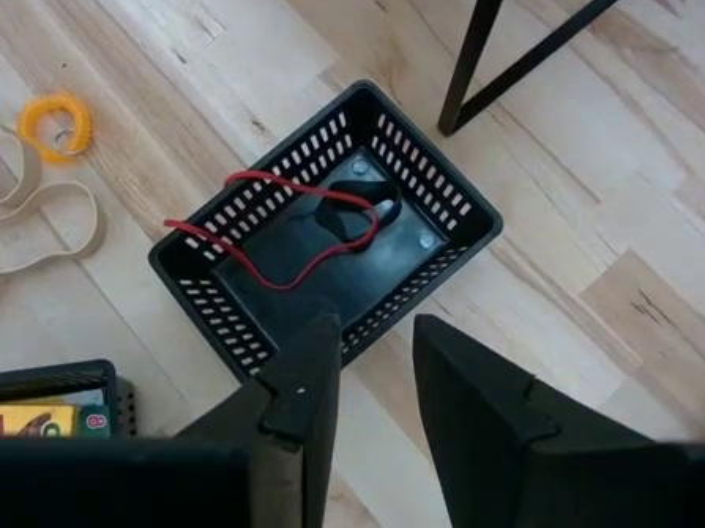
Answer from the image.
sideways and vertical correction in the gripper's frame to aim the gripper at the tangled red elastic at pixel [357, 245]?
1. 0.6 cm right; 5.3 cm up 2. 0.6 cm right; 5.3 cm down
2
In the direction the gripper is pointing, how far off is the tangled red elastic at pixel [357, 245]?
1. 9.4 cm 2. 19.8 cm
2
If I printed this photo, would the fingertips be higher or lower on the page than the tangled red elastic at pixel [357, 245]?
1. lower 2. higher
1
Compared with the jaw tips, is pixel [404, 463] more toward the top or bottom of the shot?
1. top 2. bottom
2
